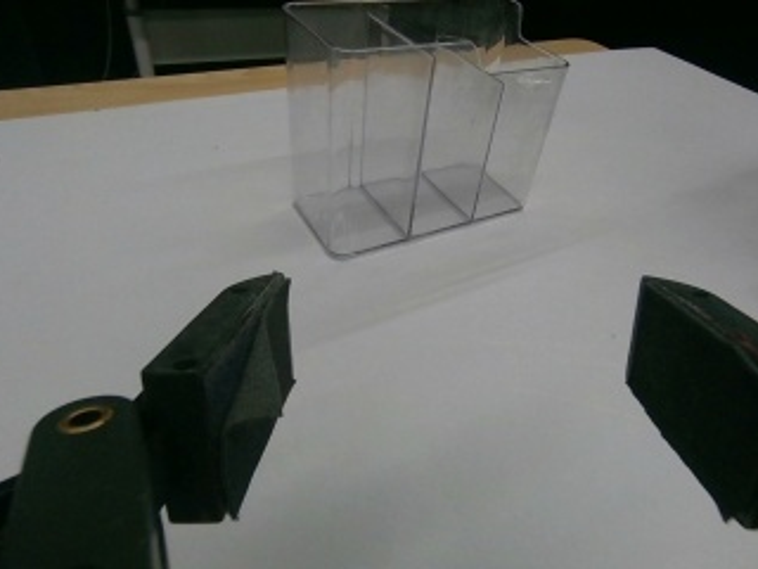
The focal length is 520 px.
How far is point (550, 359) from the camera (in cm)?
22.4
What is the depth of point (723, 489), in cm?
7.5
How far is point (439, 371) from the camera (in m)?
0.212
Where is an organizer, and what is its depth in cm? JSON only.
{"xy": [425, 88], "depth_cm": 21.5}
